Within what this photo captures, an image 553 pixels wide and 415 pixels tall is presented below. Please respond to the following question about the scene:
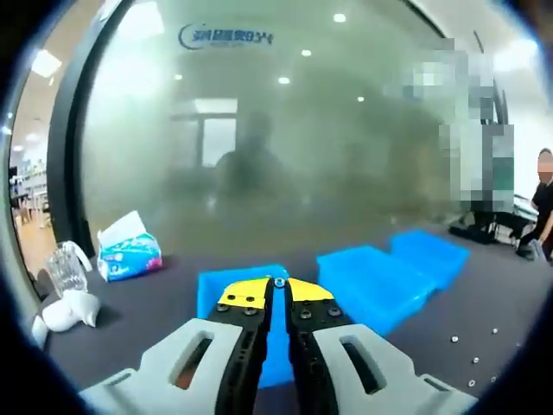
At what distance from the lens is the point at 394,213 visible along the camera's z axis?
53.7 cm

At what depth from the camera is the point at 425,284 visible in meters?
0.177

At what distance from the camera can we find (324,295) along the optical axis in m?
0.084

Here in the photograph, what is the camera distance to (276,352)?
149 millimetres

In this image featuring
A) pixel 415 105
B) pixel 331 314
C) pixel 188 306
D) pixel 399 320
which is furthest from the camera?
pixel 415 105

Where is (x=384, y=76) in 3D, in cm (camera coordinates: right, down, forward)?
(33.7, -41.1, 43.4)

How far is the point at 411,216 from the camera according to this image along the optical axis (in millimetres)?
573

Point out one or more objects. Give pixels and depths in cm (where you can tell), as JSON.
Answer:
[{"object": "clear plastic bottle", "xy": [67, 268]}, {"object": "tissue pack", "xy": [130, 255], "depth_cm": 23.1}, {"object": "frosted glass wall", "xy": [286, 148]}, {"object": "person", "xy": [543, 207]}]

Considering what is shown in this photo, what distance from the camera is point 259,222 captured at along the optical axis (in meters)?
0.408

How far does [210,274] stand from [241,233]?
18.3 cm

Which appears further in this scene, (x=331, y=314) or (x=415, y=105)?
(x=415, y=105)

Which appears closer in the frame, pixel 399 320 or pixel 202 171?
pixel 399 320

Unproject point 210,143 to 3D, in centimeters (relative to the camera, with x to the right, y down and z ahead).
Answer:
(-14.8, -11.8, 34.4)

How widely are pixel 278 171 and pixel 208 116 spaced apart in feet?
0.641

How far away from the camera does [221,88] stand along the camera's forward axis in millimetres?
326

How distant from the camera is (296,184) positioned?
1.366 feet

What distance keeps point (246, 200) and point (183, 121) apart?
0.726ft

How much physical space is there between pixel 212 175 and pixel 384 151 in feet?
1.575
